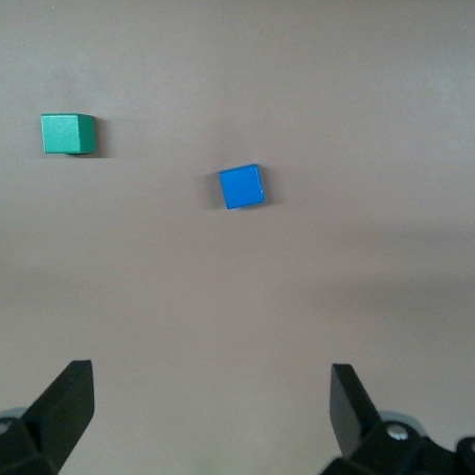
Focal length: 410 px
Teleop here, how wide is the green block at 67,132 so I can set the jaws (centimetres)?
I'd say 6.3 cm.
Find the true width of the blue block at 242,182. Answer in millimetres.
About 49 mm, judging by the image.
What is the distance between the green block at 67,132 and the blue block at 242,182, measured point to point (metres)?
Roughly 0.228 m in a straight line.
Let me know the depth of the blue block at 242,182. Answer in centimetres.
Around 51.6 cm.
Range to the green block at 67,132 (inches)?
Roughly 19.9 in from the viewpoint.
